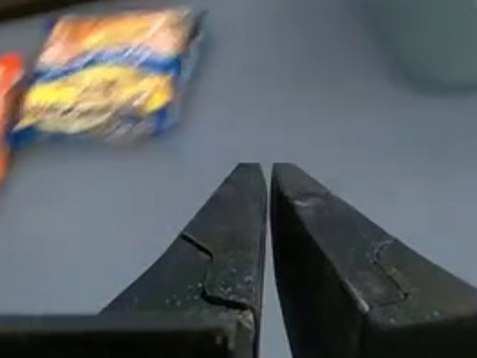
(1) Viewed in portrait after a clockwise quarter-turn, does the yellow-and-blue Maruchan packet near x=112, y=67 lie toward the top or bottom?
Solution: Top
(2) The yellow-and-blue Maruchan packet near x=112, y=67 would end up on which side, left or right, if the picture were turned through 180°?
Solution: Right
